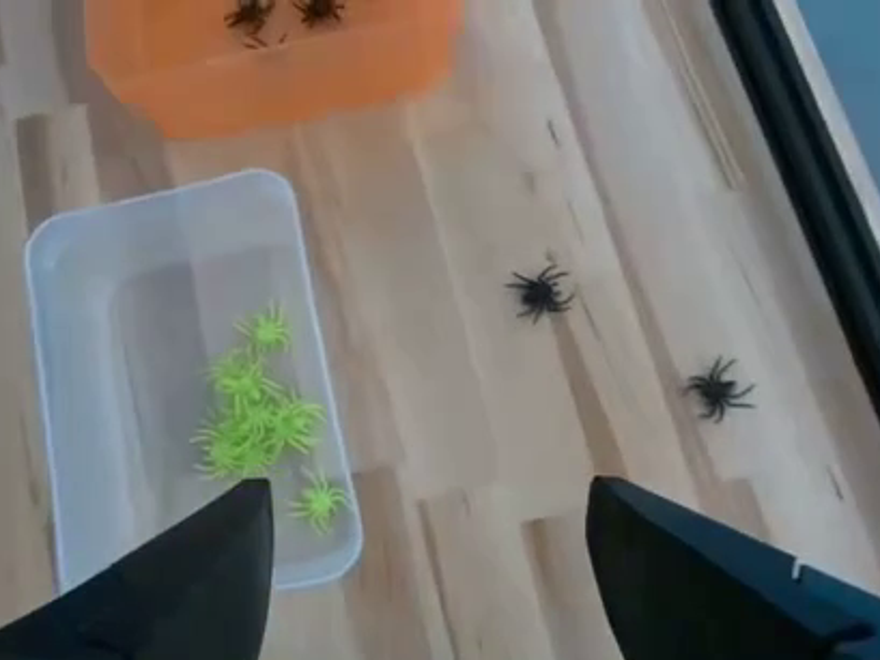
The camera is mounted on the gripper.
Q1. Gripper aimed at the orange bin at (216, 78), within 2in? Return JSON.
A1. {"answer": false}

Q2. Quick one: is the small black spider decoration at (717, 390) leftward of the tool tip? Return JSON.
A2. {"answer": false}

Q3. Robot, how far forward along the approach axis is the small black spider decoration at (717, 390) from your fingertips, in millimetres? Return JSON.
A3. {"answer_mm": 230}

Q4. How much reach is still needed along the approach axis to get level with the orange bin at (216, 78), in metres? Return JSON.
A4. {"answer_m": 0.283}

